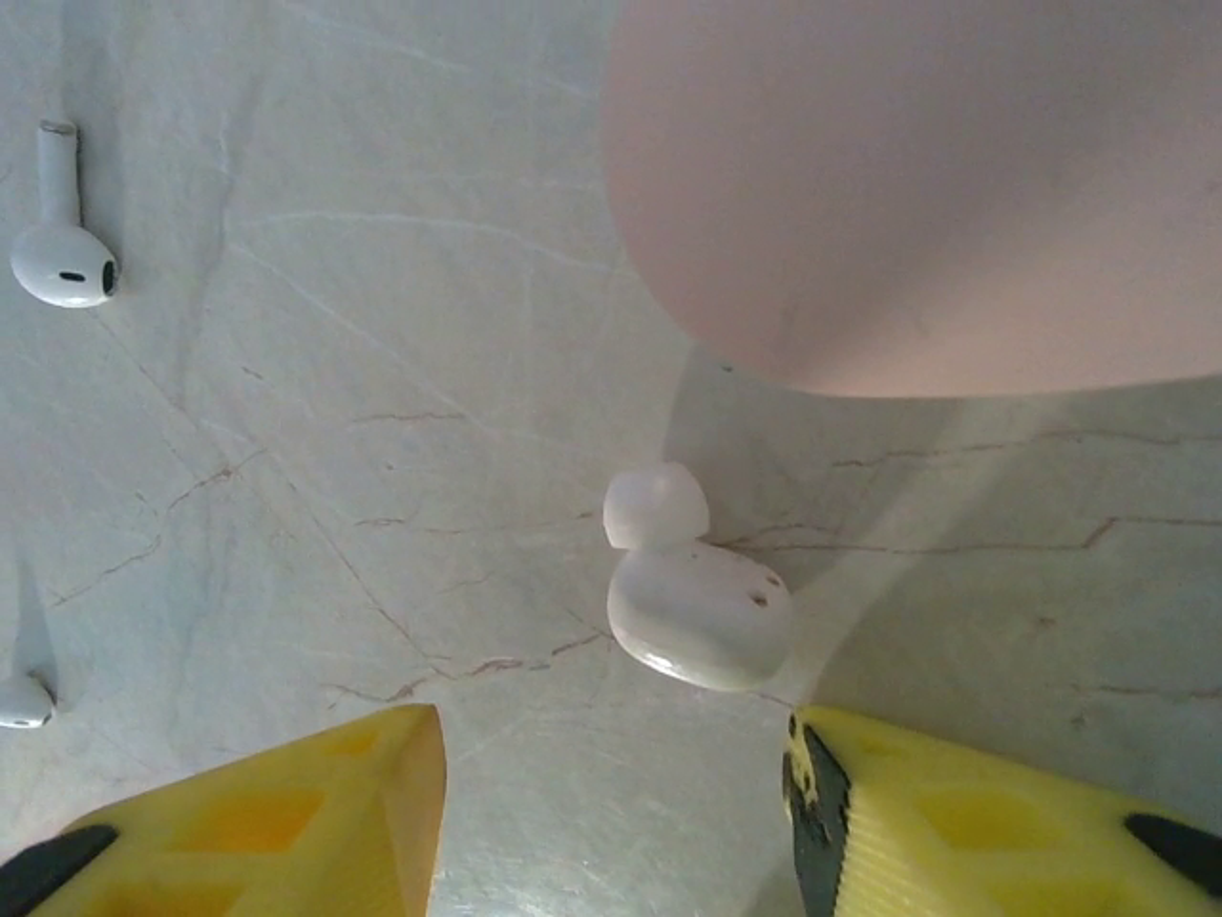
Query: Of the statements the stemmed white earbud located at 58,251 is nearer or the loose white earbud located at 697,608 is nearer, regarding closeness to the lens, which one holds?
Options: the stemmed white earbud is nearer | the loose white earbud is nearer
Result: the loose white earbud is nearer
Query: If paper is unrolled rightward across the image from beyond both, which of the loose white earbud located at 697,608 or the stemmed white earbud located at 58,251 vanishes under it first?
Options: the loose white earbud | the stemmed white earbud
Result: the stemmed white earbud
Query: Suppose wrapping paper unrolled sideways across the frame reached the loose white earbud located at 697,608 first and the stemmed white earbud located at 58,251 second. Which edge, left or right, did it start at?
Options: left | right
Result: right
